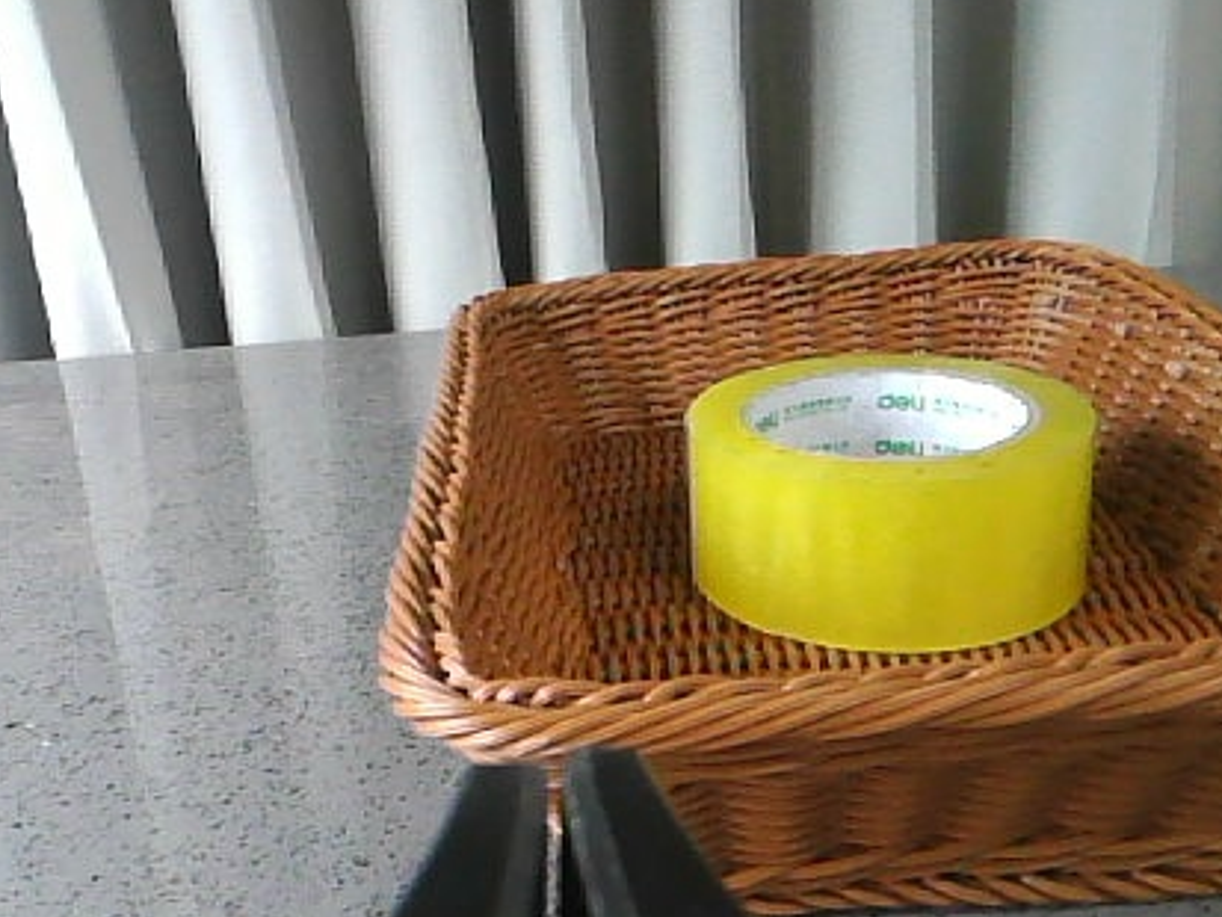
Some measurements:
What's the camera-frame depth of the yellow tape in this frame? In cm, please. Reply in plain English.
Looks like 36 centimeters.

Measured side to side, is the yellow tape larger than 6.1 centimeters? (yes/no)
Yes.

